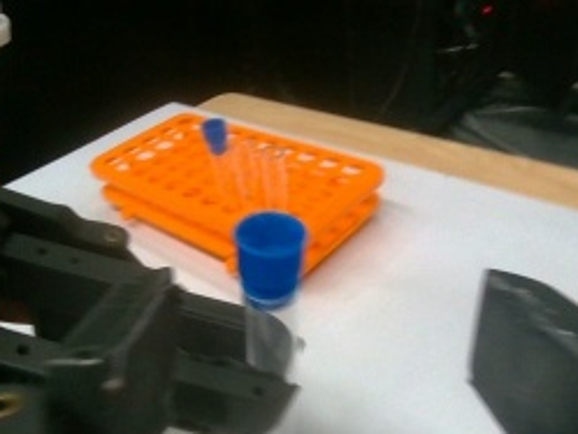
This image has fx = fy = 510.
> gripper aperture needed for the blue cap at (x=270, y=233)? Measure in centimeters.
Best guess: 1.4 cm.
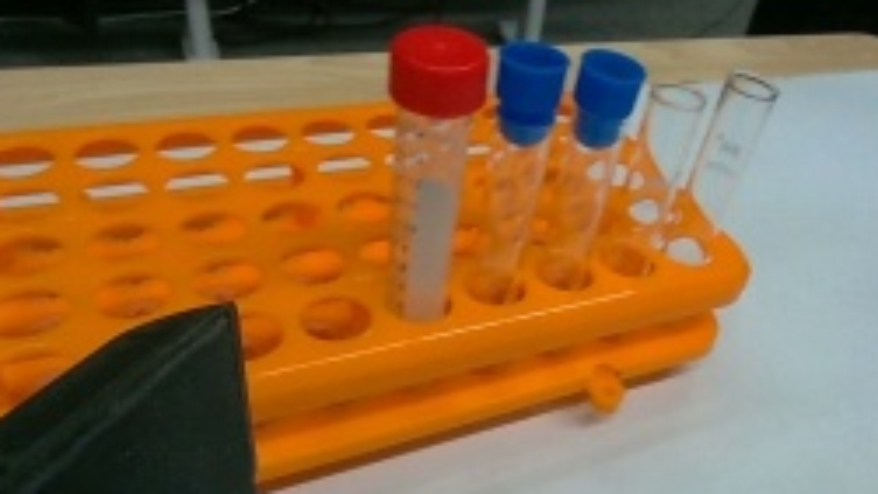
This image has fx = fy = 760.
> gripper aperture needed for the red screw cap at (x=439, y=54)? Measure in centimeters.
Best guess: 2.0 cm.
